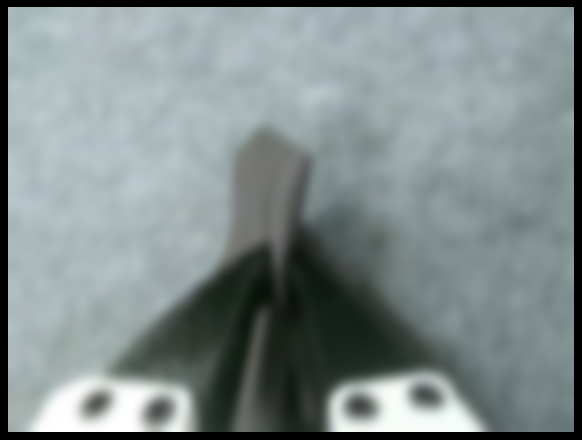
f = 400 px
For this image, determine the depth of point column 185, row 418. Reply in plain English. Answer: From where the picture was taken, point column 185, row 418 is about 72mm away.
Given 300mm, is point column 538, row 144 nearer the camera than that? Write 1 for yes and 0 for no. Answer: 1
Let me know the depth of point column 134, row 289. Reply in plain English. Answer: Point column 134, row 289 sits 161mm from the camera.
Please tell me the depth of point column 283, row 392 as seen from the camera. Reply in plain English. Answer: Point column 283, row 392 appears at a camera distance of 132mm.
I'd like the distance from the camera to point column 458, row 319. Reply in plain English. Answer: Point column 458, row 319 appears at a camera distance of 139mm.
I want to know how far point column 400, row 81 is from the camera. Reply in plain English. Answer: The distance from the camera to point column 400, row 81 is 157mm.
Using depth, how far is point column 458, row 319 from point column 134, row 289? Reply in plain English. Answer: The Euclidean distance from point column 458, row 319 to point column 134, row 289 measures 122mm.
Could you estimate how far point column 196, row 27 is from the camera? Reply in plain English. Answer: The camera sees point column 196, row 27 at a depth of 178mm.
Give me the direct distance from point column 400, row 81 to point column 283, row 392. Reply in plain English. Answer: distance from point column 400, row 81 to point column 283, row 392 is roughly 121mm
